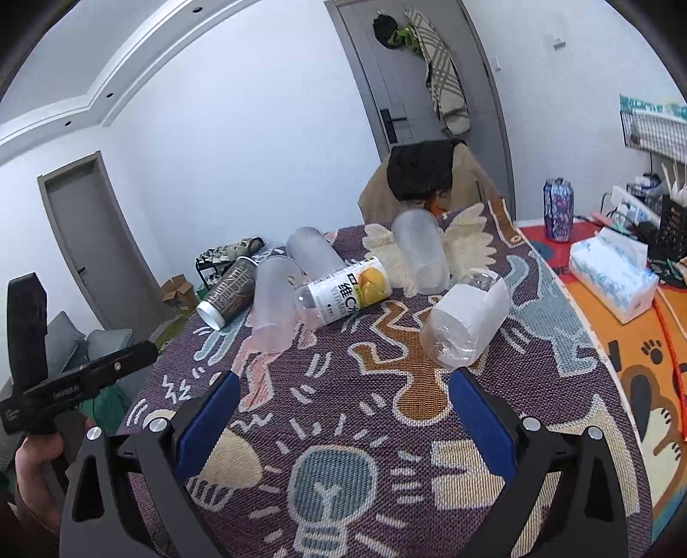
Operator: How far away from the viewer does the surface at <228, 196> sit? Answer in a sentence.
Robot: The distance from the camera to the surface at <228, 196> comes out to 1.84 m.
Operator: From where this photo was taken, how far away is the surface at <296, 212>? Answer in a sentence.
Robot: The distance from the camera to the surface at <296, 212> is 1.86 m.
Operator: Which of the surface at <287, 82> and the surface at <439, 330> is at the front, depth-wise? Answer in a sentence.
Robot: Of the two, the surface at <287, 82> and the surface at <439, 330>, the one nearest the camera is the surface at <439, 330>.
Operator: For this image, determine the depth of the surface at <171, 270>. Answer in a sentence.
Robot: The distance from the camera to the surface at <171, 270> is 2.36 m.
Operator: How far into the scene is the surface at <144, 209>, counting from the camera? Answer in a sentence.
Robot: Looking through the camera, the surface at <144, 209> is about 1.96 m away.
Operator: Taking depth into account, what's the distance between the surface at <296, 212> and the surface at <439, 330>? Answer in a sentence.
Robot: The surface at <296, 212> and the surface at <439, 330> sit about 1.80 m from each other.
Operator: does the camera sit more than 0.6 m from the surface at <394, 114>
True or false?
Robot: true
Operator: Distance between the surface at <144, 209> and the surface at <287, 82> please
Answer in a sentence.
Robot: A straight line from the surface at <144, 209> to the surface at <287, 82> would be 1.82 m long.
